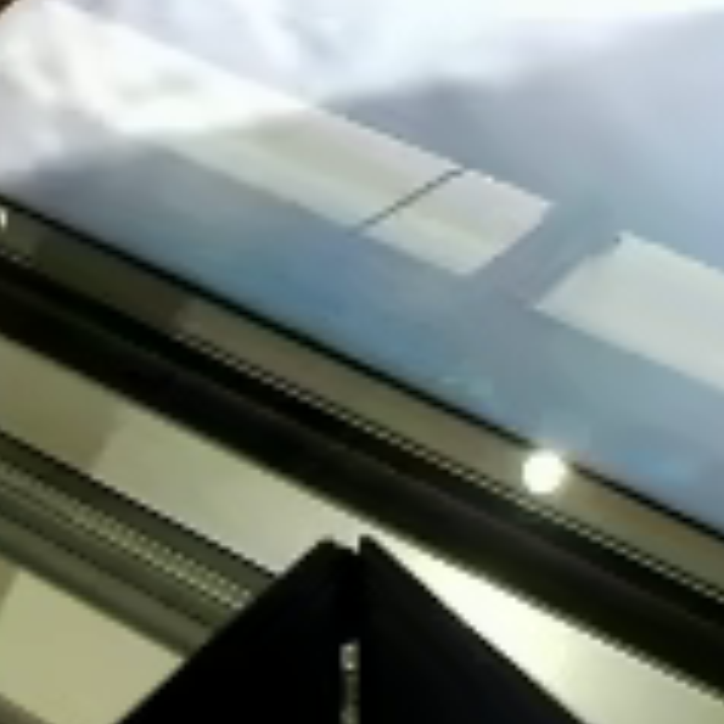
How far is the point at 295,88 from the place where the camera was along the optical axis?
28.6 cm

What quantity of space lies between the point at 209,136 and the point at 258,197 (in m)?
0.017

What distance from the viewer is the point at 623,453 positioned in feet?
0.948

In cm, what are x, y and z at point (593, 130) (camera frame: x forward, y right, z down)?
(26.5, 4.3, -4.4)

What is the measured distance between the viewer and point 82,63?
30.4 centimetres

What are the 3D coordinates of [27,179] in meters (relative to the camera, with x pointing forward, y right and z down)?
(0.321, -0.078, -0.042)

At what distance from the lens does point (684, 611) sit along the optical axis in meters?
0.291

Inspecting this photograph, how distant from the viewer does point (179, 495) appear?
13.04 inches

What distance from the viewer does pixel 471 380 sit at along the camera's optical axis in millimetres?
297

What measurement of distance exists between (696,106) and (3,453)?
0.187 meters

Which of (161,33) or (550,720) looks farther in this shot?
(161,33)

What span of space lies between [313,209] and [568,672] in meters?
0.113

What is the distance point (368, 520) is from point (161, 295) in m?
0.070

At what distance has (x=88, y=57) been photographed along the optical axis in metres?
0.302

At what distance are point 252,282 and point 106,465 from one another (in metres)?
0.063

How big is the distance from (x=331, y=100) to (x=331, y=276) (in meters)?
0.039

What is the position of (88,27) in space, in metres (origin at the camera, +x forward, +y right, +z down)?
(0.300, -0.059, -0.072)

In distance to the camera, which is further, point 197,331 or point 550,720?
point 197,331

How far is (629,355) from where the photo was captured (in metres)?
0.280

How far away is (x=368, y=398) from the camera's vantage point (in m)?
0.308

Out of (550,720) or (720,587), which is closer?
(550,720)
